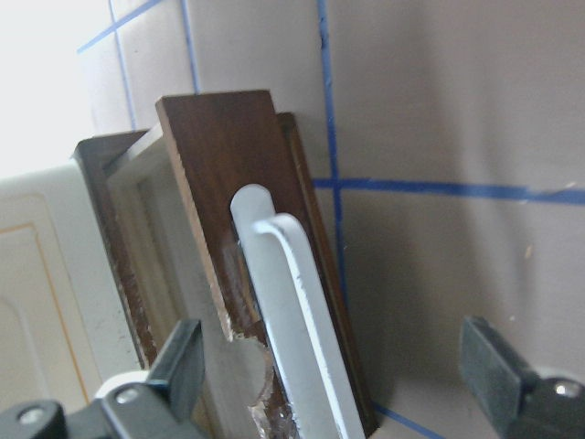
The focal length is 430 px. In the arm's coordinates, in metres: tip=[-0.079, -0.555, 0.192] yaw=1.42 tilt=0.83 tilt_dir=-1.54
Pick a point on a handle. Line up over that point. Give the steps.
Handle: pixel (293, 319)
Spot straight below the gripper: (539, 206)
Offset right in the picture ≈ -0.074 m
Offset up in the picture ≈ -0.054 m
Picture right, in the arm's axes = (cos(yaw), sin(yaw)) = (cos(1.42), sin(1.42)) = (0.150, 0.989)
Picture up, in the arm's axes = (-sin(yaw), cos(yaw)) = (-0.989, 0.150)
Move = offset right × picture right + offset up × picture up = -0.074 × (0.150, 0.989) + (-0.054) × (-0.989, 0.150) = (0.042, -0.081) m
Target = tip + move = (-0.079, -0.555) + (0.042, -0.081) = (-0.037, -0.636) m
Distance to move = √(0.042² + (-0.081)²) = 0.091 m
Lined up already (within 0.02 m)? 0.091 ≥ 0.02, so no
